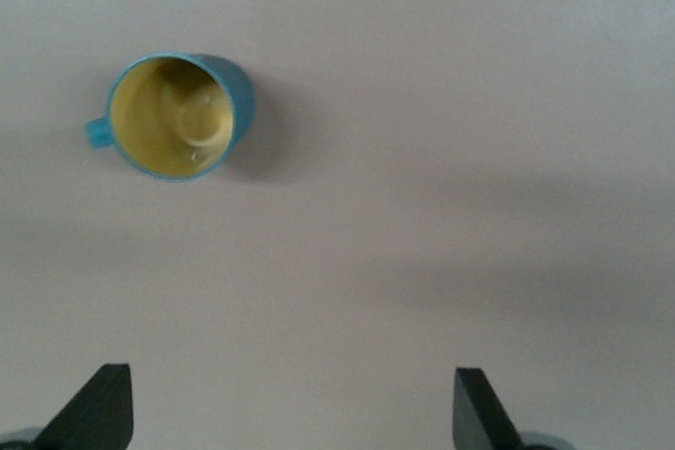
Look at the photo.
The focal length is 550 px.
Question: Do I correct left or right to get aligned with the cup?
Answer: Left.

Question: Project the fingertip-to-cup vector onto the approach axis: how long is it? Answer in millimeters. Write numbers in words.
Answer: Two hundred ninety-two millimetres.

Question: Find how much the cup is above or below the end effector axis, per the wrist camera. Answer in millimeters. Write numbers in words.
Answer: Up eighty-three millimetres.

